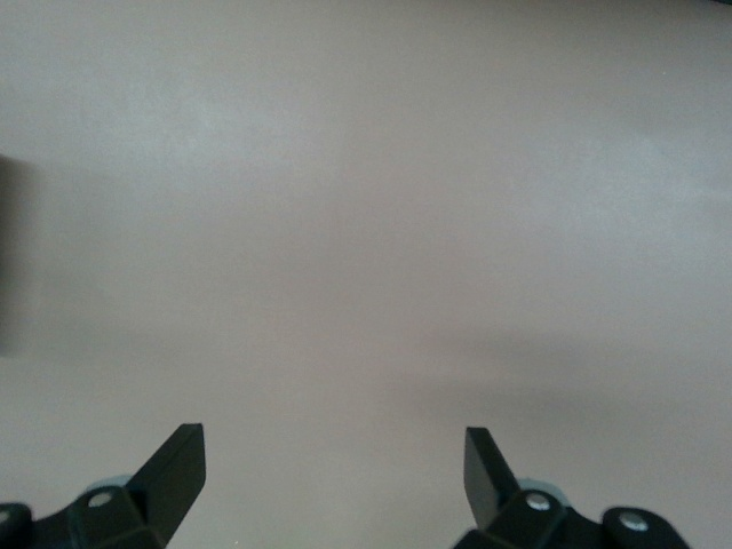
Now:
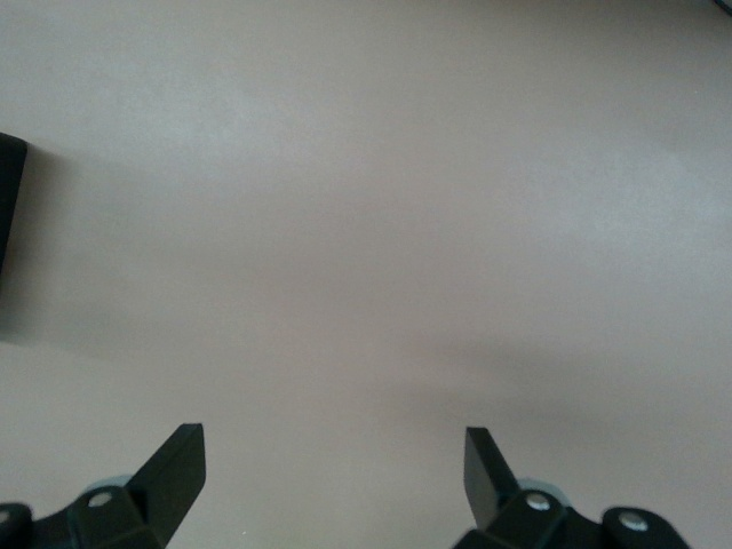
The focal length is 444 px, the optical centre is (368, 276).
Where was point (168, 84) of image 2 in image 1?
[131, 96]
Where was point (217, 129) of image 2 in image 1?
[184, 139]
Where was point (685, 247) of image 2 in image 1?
[664, 231]
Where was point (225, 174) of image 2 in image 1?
[194, 183]
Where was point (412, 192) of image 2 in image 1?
[383, 191]
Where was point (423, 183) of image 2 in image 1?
[394, 181]
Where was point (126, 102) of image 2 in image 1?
[90, 117]
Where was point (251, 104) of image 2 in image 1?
[215, 112]
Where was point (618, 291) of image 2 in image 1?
[598, 279]
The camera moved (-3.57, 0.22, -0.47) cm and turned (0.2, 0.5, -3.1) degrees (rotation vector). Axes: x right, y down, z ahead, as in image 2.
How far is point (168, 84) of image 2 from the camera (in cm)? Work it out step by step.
Match in image 1: (131, 96)
Lens distortion: small
With the camera's turn undone = (131, 96) rotated by (-0.2, -0.5, 3.1) degrees = (136, 84)
Parallax in x = 136 - 168 = -32 px
Pixels from centre = 136 - 368 = -232 px
Depth = (focal length * move right - pixels from centre * move ahead) / parallax = (444 * (-3.57) - (-232) * (-0.47)) / (-32) = (-1585.08 - 109.04) / (-32) = -1694.12 / (-32) = 52.9 cm
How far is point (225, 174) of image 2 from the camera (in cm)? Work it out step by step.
Match in image 1: (194, 183)
Lens distortion: small
With the camera's turn undone = (194, 183) rotated by (-0.2, -0.5, 3.1) degrees = (195, 175)
Parallax in x = 195 - 225 = -30 px
Pixels from centre = 195 - 368 = -173 px
Depth = (focal length * move right - pixels from centre * move ahead) / parallax = (444 * (-3.57) - (-173) * (-0.47)) / (-30) = (-1585.08 - 81.31) / (-30) = -1666.39 / (-30) = 55.5 cm
